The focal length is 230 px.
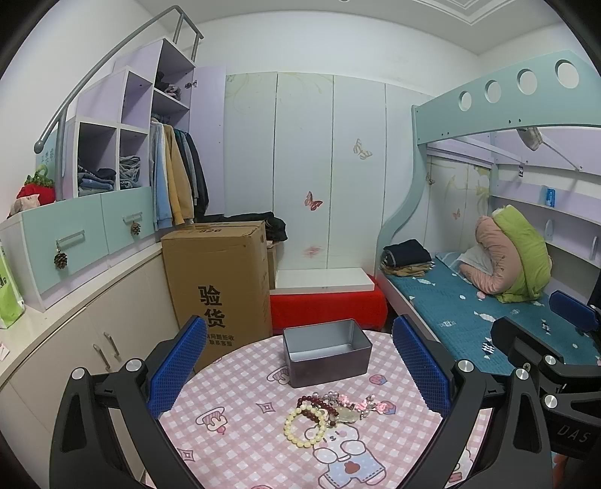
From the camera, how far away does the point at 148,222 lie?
948 mm

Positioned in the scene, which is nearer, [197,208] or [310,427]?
[310,427]

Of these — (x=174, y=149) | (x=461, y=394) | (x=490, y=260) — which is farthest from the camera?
(x=490, y=260)

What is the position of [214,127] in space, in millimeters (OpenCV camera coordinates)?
(-596, -851, 1349)

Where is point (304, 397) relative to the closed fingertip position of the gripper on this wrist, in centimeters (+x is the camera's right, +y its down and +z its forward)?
(0.5, 20.3, 19.9)

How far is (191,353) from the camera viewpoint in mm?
91

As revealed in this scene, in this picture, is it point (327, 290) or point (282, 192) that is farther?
point (282, 192)

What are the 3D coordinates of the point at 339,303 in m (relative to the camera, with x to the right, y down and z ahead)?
(0.235, 0.324, 1.432)

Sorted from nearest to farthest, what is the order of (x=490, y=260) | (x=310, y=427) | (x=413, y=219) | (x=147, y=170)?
(x=310, y=427) < (x=147, y=170) < (x=490, y=260) < (x=413, y=219)

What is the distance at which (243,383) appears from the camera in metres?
0.358

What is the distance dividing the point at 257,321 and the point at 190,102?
4.911 ft

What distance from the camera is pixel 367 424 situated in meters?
0.270

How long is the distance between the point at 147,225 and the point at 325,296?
109.9cm

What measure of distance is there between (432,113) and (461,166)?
62.5 cm

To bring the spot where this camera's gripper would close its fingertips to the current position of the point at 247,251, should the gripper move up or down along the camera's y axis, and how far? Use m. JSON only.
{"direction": "up", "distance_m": 0.037}

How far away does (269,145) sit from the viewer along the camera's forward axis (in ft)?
4.836

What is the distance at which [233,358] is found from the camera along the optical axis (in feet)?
1.382

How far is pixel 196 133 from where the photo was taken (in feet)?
4.357

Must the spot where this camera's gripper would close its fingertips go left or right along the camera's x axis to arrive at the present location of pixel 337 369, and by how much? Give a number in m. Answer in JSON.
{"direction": "right", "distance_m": 0.060}

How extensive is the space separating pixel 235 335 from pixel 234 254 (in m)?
0.420

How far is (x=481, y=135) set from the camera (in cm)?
138.1

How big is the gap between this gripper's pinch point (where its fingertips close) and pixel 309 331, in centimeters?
32.4

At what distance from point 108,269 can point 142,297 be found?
187 mm

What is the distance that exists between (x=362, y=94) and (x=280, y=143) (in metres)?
0.720

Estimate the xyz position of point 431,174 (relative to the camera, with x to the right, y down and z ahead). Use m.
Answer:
(1.015, -0.607, 1.547)

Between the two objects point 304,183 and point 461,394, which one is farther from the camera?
point 304,183

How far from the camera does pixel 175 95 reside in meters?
1.101
